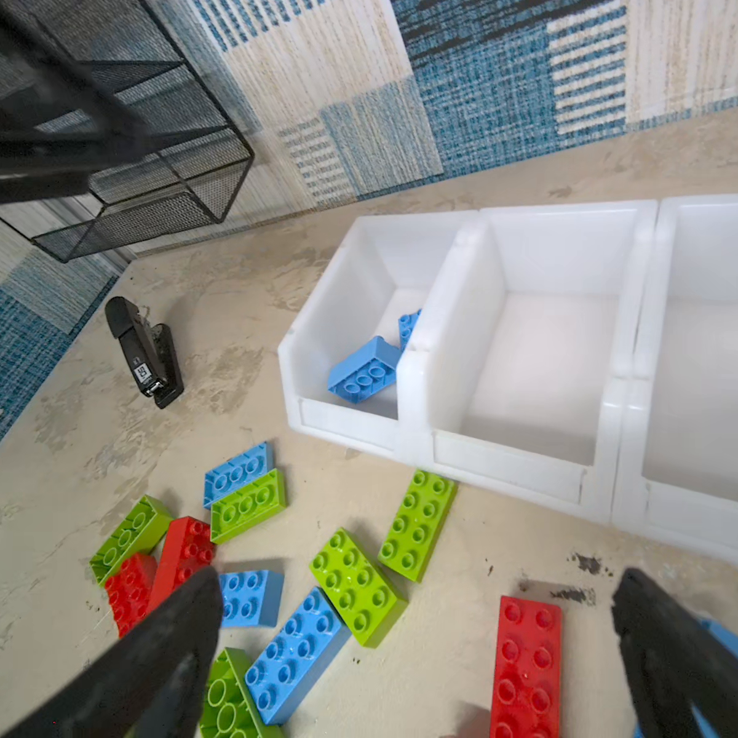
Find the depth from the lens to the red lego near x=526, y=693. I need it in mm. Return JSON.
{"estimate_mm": 202}

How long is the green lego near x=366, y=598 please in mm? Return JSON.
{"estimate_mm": 65}

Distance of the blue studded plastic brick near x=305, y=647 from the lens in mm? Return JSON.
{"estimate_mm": 250}

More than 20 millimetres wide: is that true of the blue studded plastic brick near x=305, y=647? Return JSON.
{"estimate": true}

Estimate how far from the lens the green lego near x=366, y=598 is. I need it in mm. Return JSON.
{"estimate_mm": 254}

